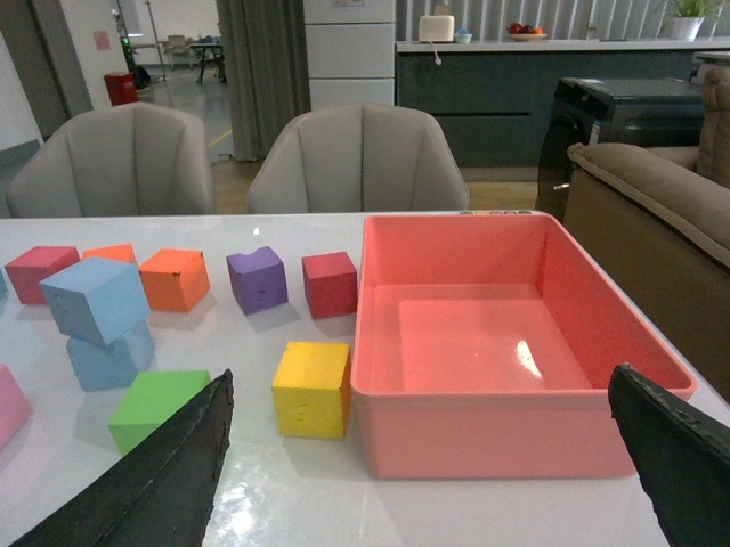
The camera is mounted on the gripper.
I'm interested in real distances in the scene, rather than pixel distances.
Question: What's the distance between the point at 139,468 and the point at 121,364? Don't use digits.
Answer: Forty-four centimetres

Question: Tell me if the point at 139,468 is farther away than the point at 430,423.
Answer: Nope

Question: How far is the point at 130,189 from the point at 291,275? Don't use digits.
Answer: Sixty-four centimetres

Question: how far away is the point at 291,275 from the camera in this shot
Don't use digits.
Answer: Sixty-eight centimetres

